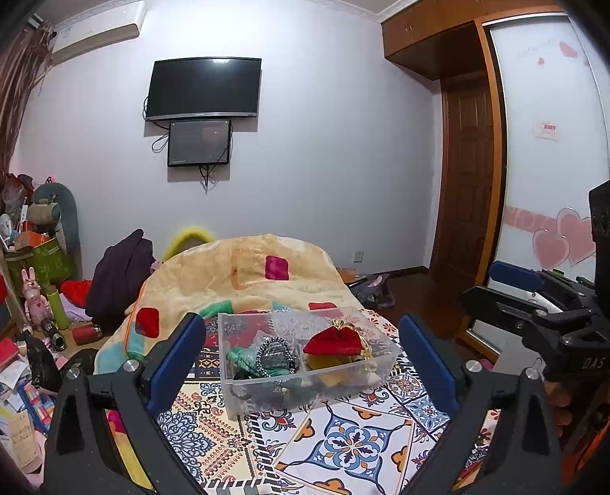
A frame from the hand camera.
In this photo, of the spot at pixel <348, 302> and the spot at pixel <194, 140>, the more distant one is the spot at pixel <194, 140>.
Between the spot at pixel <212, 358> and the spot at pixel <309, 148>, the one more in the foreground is the spot at pixel <212, 358>.
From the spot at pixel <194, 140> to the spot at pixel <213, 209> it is forty-seven centimetres.
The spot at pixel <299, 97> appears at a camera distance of one hundred forty-four centimetres.
